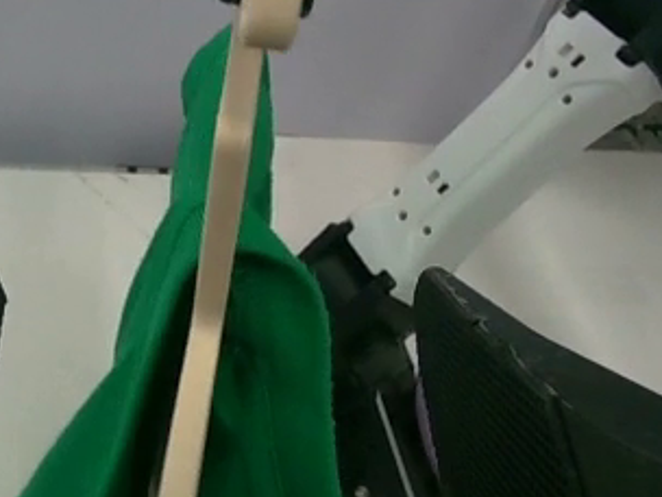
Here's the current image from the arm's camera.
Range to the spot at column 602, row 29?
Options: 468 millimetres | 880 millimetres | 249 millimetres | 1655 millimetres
468 millimetres
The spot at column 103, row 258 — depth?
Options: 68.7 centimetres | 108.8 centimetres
68.7 centimetres
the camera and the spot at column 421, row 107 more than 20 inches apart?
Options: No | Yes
Yes
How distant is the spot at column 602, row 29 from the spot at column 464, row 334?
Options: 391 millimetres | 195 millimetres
391 millimetres
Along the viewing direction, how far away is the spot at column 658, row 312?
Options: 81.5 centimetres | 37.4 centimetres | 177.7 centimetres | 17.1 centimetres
81.5 centimetres
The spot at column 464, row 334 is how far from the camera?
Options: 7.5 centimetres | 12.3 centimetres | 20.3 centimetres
12.3 centimetres
